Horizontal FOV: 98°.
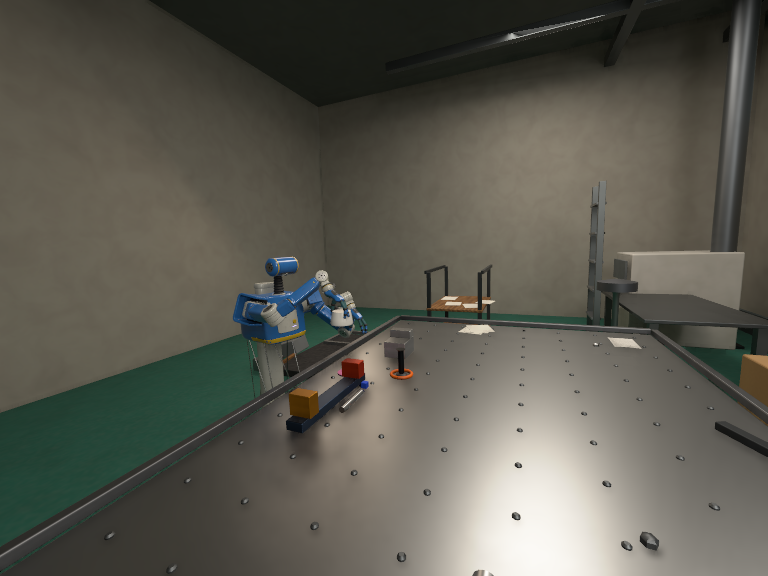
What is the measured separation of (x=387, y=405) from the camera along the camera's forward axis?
1.47 metres

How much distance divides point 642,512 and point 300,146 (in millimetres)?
8386

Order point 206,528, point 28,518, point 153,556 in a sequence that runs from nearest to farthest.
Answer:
point 153,556 → point 206,528 → point 28,518

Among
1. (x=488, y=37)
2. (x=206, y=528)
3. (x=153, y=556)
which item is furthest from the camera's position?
(x=488, y=37)

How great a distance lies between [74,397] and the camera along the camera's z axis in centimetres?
371.2

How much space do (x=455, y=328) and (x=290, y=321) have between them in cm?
132.8

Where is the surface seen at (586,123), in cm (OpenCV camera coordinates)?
(373.3, -303.3, 614.2)

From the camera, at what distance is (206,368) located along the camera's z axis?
4.48 meters

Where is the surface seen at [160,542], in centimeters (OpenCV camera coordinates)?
(-54.6, 62.2, 81.4)

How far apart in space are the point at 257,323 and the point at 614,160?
6.87m

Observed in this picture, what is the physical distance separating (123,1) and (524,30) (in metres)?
5.52

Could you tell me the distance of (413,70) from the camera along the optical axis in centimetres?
667.1

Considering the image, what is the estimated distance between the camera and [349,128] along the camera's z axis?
799.5 centimetres

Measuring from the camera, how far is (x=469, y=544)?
0.78 metres

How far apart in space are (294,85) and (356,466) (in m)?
7.99

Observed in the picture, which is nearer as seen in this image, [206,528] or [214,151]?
[206,528]

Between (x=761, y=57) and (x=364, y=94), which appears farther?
(x=364, y=94)

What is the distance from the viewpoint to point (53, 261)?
3773 mm

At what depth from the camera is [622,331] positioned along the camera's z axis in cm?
242.9

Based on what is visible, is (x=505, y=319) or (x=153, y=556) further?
(x=505, y=319)

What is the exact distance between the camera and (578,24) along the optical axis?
185.46 inches

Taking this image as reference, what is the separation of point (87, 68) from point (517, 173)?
6826mm

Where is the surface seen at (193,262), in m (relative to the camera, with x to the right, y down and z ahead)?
(-3.062, -0.410, 5.356)
